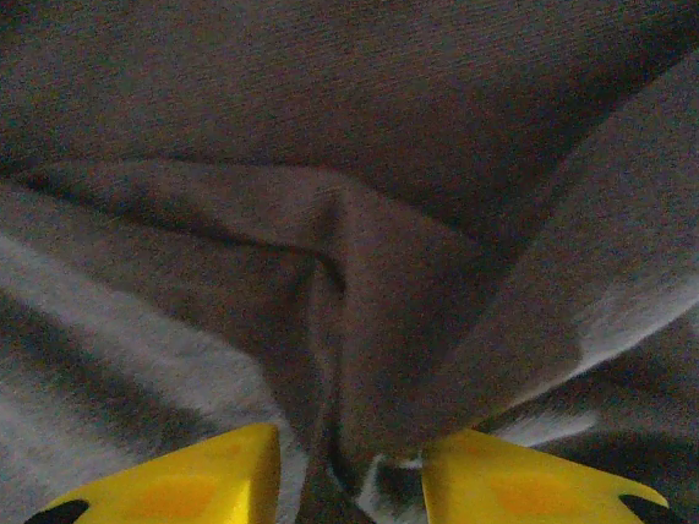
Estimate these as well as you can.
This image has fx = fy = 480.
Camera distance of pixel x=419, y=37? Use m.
0.093
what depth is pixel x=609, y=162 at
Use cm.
8.7
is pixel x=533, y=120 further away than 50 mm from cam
Yes.
